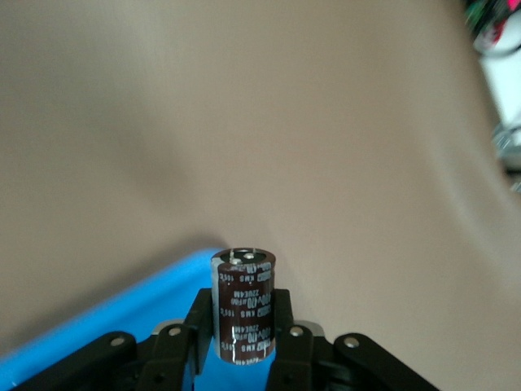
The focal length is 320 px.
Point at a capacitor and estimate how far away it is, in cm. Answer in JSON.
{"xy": [242, 272], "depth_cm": 13.5}
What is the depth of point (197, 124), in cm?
30.8
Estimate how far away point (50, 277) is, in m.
0.293
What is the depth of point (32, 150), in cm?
28.2
